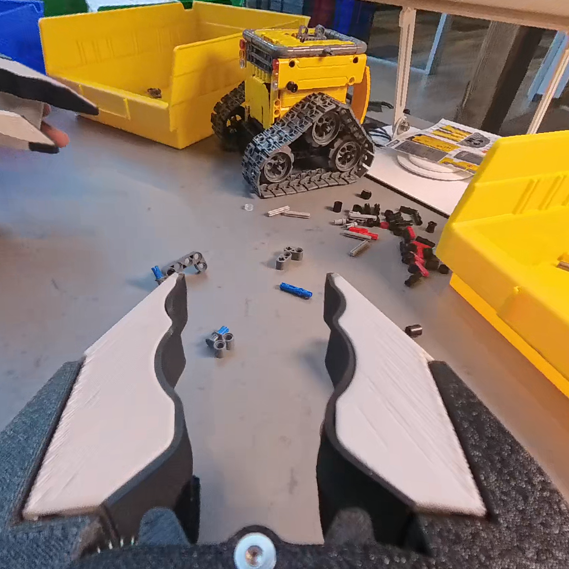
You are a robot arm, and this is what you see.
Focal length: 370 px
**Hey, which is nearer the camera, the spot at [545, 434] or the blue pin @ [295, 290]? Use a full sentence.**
Comparing how far the spot at [545, 434] and the blue pin @ [295, 290] are from the camera, the nearer is the spot at [545, 434].

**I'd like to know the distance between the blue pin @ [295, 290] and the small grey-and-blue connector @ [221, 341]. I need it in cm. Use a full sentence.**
In the real scene, the blue pin @ [295, 290] and the small grey-and-blue connector @ [221, 341] are separated by 7.1 cm, point to point.

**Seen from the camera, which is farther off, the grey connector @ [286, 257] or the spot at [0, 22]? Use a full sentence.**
Comparing how far the grey connector @ [286, 257] and the spot at [0, 22] are from the camera, the farther is the spot at [0, 22].

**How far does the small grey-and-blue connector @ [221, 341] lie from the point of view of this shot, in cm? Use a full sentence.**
From the viewpoint of this photo, the small grey-and-blue connector @ [221, 341] is 22.2 cm away.

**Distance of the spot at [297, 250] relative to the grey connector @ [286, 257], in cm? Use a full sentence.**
The distance of the grey connector @ [286, 257] from the spot at [297, 250] is about 1.4 cm.

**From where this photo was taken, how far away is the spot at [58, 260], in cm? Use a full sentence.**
The distance between the lens and the spot at [58, 260] is 27.7 cm.

